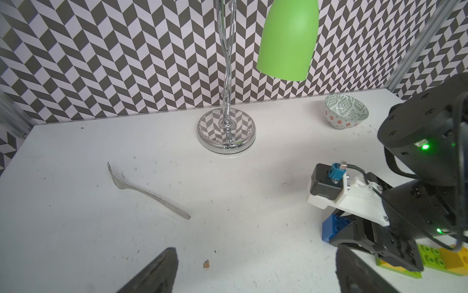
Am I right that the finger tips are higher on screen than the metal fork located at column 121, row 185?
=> No.
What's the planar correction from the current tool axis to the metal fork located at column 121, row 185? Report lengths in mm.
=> 227 mm to the left, then 90 mm down.
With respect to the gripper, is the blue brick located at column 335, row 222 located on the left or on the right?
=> Right.
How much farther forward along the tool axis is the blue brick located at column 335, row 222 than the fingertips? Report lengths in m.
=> About 0.130 m.
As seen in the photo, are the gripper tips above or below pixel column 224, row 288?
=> Above.
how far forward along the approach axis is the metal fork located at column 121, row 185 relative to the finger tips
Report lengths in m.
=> About 0.178 m.
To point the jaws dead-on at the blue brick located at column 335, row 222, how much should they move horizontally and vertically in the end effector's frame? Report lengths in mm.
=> 143 mm to the right, then 121 mm down.
